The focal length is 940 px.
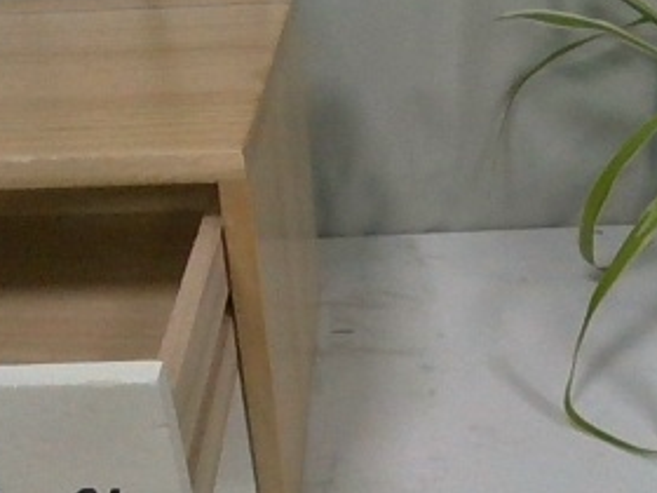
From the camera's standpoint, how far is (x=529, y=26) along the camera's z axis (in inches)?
25.28

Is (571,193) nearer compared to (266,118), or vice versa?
(266,118)

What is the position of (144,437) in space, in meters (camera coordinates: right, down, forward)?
(-0.049, 0.051, 0.250)

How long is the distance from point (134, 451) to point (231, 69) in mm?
218

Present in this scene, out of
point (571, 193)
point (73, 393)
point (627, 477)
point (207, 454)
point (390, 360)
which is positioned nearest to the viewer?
point (73, 393)

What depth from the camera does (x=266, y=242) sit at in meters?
0.378

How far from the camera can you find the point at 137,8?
54.0 centimetres

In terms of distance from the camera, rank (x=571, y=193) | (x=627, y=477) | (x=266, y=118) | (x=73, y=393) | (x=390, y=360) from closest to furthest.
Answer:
(x=73, y=393) → (x=266, y=118) → (x=627, y=477) → (x=390, y=360) → (x=571, y=193)

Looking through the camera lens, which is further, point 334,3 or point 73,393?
point 334,3

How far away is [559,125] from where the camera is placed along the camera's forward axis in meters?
0.683

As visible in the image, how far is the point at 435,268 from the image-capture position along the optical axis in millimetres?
693

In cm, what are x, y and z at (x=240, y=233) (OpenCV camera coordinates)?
(-3.2, -0.5, 35.0)

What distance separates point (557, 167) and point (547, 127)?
1.41 inches

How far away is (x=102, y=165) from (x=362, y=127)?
36.7cm

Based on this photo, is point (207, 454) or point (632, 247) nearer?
point (207, 454)

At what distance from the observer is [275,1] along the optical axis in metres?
0.541

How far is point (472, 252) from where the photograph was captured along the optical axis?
712 mm

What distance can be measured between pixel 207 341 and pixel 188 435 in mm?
48

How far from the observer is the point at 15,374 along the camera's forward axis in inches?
9.67

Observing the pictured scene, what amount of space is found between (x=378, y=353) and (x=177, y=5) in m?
0.245

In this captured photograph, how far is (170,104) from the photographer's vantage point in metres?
0.385

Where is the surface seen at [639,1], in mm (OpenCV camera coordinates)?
(206, -162, 614)

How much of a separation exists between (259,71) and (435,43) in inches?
10.25
